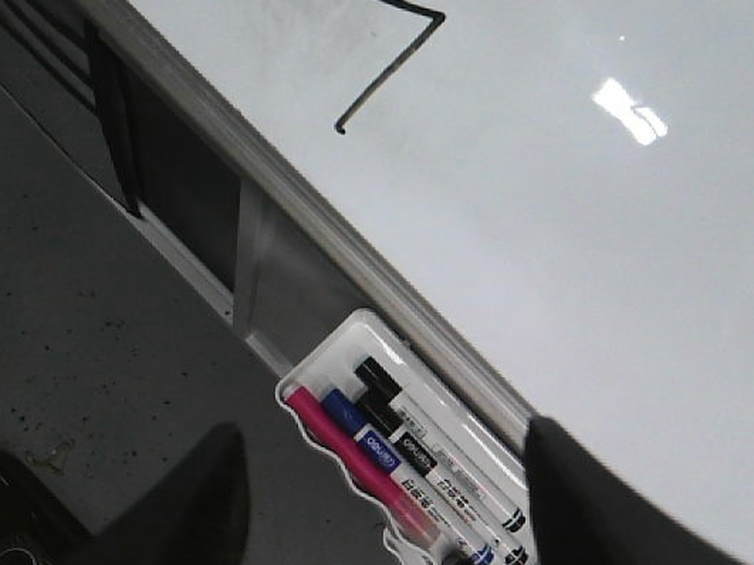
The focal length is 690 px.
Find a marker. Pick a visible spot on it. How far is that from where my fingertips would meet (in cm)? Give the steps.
Where the fingertips would meet: at (397, 469), depth: about 11.7 cm
Marker: at (348, 416), depth: about 43.6 cm
Ahead = object depth - fingertip depth = 43.6 - 11.7 = 31.9 cm
Right of the fingertips: about -2.9 cm
Down from the fingertips: about 5.4 cm
Total distance = sqrt(ahead^2 + right^2 + down^2) = sqrt(31.9^2 + (-2.9)^2 + 5.4^2) = 32.5 cm
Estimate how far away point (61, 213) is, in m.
1.16
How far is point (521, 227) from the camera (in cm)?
28.1
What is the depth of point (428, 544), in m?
0.43
